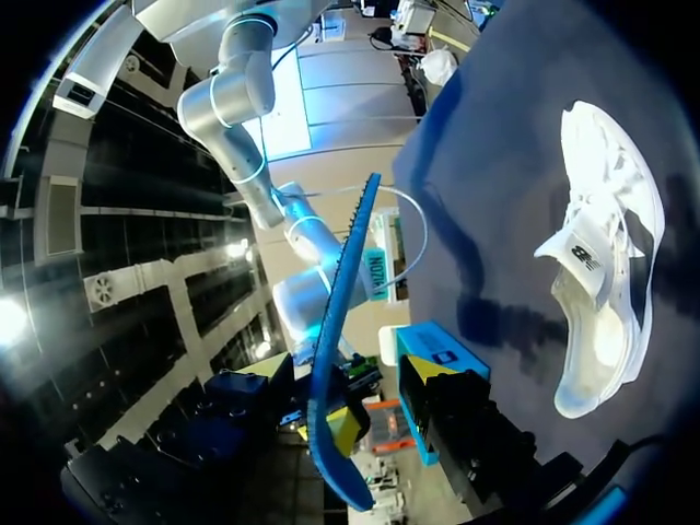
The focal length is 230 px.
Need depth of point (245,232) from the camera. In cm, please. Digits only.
708
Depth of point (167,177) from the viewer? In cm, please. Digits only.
396
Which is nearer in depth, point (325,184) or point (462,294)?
point (462,294)
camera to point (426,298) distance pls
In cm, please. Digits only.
81
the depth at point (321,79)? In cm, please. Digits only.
181
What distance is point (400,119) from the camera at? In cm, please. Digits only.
192
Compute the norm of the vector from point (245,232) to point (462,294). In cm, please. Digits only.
762
